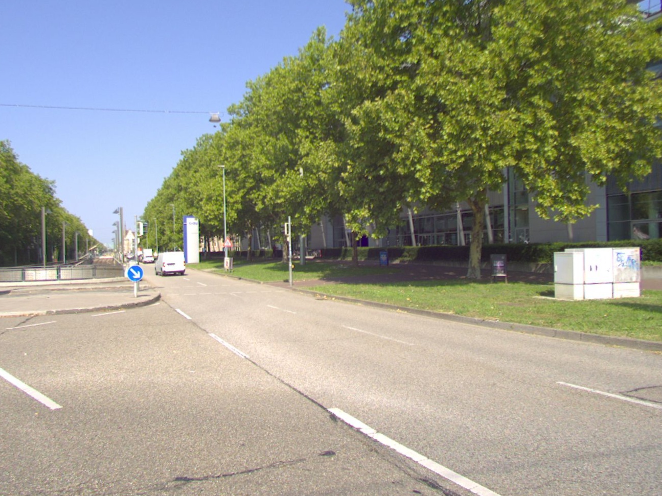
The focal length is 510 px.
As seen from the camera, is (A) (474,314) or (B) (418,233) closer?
(A) (474,314)

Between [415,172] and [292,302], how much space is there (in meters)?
6.46

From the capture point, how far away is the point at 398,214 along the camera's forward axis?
22.0 metres

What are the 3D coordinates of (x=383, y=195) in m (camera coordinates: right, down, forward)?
(2.22, -2.23, 22.55)

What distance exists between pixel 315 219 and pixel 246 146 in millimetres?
11953

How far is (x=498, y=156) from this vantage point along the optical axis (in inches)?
687

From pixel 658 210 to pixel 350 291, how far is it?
3030cm

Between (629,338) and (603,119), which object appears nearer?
(629,338)

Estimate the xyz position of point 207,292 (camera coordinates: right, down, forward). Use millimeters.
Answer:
(-6038, 2102, 24403)

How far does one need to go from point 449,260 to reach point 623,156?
1687 centimetres

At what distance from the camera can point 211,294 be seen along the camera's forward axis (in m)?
22.9

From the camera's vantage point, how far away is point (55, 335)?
10.6m

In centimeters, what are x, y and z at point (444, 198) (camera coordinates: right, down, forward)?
(506, -217, 2363)

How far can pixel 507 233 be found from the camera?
48.2 metres

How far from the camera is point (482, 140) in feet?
56.5

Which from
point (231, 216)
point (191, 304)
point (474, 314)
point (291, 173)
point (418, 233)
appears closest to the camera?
point (474, 314)

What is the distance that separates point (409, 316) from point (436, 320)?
40.9 inches

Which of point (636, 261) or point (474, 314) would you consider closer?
point (474, 314)

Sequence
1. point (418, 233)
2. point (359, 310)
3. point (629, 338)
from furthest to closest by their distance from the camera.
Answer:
point (418, 233) > point (359, 310) > point (629, 338)

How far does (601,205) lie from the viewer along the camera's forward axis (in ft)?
63.1

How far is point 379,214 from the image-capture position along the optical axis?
868 inches

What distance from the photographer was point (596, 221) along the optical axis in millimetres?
40216

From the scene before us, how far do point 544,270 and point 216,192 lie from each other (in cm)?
2753
